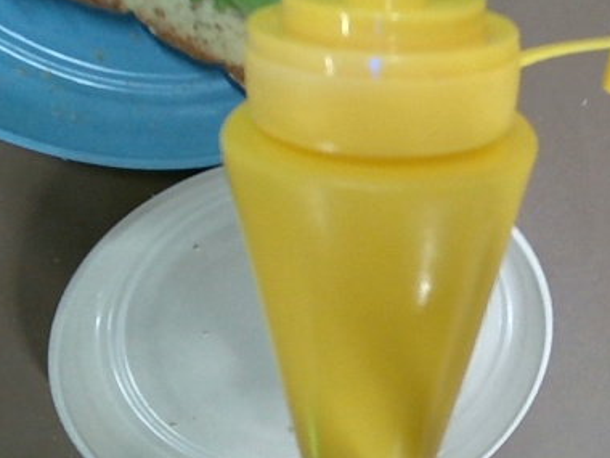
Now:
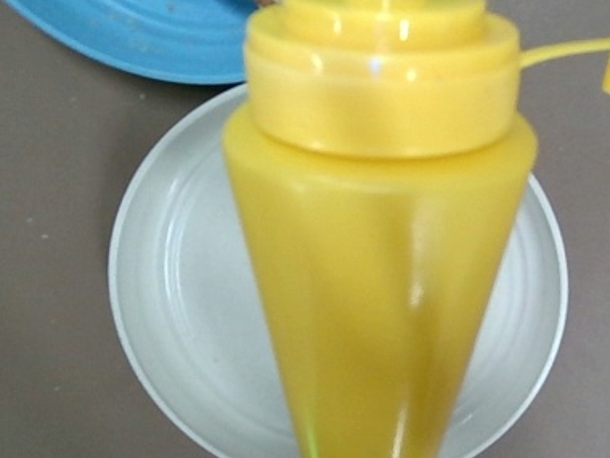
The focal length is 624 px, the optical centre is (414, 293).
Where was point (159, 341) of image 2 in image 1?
[110, 420]
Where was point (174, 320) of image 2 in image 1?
[124, 395]
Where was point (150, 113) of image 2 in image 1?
[76, 177]
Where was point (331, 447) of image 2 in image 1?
moved
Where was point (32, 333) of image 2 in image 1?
out of view
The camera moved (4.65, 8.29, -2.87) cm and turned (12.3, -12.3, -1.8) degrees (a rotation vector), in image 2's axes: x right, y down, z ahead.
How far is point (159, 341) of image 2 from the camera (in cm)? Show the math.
In image 1: (110, 420)
Lens distortion: small
Corrected for the turn = (110, 420) rotated by (-12.3, 12.3, 1.8) degrees = (243, 544)
Disparity in y = 544 - 341 = 203 px
Pixels from centre = 544 - 293 = 251 px
Depth = (focal length × move down - pixels from centre × move ahead) / disparity = (624 × 8.29 - 251 × (-2.87)) / 203 = (5172.96 - (-720.37)) / 203 = 5893.33 / 203 = 29.0 cm
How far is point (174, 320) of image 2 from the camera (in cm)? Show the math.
In image 1: (124, 395)
Lens distortion: small
Corrected for the turn = (124, 395) rotated by (-12.3, 12.3, 1.8) degrees = (258, 520)
Disparity in y = 520 - 320 = 200 px
Pixels from centre = 520 - 293 = 227 px
Depth = (focal length × move down - pixels from centre × move ahead) / disparity = (624 × 8.29 - 227 × (-2.87)) / 200 = (5172.96 - (-651.49)) / 200 = 5824.45 / 200 = 29.1 cm
